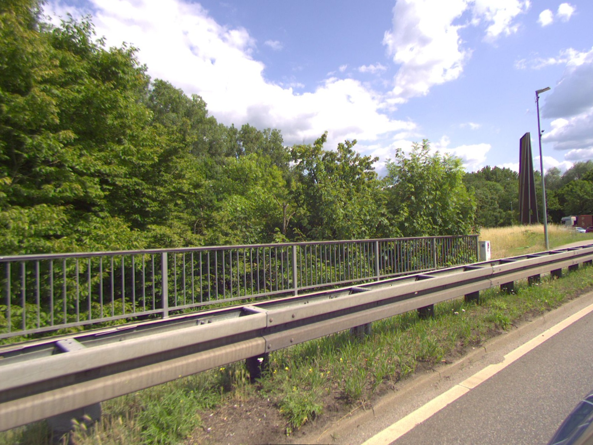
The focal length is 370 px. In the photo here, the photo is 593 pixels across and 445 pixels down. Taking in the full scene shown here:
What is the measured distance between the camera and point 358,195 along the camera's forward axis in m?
11.8

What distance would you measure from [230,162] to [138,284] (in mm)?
6222

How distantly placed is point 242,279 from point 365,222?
599 cm

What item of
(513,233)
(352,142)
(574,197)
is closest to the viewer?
(352,142)

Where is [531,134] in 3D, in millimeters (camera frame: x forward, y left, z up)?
(43733, -28150, 10092)

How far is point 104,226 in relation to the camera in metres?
8.35

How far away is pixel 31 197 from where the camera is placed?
22.2 feet

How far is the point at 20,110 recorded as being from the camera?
5476 millimetres

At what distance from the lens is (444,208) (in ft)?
37.2

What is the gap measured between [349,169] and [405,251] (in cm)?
543

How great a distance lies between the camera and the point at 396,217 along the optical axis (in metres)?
9.95

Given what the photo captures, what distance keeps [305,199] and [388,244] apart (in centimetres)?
482

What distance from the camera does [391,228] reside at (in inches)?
390

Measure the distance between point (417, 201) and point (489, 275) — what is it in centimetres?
590

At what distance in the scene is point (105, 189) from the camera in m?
9.70

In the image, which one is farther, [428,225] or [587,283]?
[428,225]

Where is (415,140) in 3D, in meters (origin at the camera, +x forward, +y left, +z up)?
(11.61, -3.76, 2.50)

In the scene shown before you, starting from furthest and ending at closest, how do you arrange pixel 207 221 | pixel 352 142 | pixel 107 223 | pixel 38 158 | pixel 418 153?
1. pixel 352 142
2. pixel 207 221
3. pixel 418 153
4. pixel 107 223
5. pixel 38 158

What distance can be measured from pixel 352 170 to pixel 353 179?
1081mm

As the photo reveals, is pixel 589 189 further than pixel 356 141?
Yes

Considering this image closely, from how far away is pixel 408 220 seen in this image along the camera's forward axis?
1015 cm

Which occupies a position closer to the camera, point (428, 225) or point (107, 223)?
point (107, 223)

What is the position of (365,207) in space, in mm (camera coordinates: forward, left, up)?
(9338, -1763, 362)
